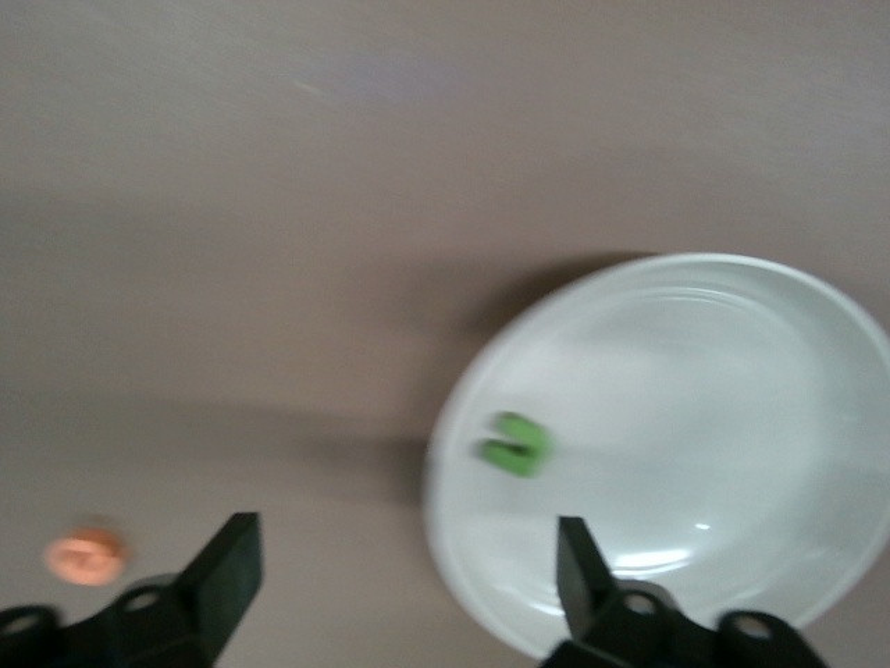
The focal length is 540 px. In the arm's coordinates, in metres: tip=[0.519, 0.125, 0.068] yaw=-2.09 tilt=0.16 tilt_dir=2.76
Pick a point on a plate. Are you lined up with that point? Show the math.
Plate: at (690, 402)
Where the gripper would land: (418, 426)
Offset right in the picture ≈ 0.116 m
Offset up in the picture ≈ 0.012 m
Picture right, in the arm's axes = (cos(yaw), sin(yaw)) = (cos(-2.09), sin(-2.09)) = (-0.496, -0.868)
Picture up, in the arm's axes = (-sin(yaw), cos(yaw)) = (0.868, -0.496)
Move = offset right × picture right + offset up × picture up = 0.116 × (-0.496, -0.868) + 0.012 × (0.868, -0.496) = (-0.047, -0.107) m
Goal = tip + move = (0.519, 0.125) + (-0.047, -0.107) = (0.472, 0.018) m
Length of the move = √((-0.047)² + (-0.107)²) = 0.117 m
Lined up (within 0.02 m)? 0.117 ≥ 0.02, so no
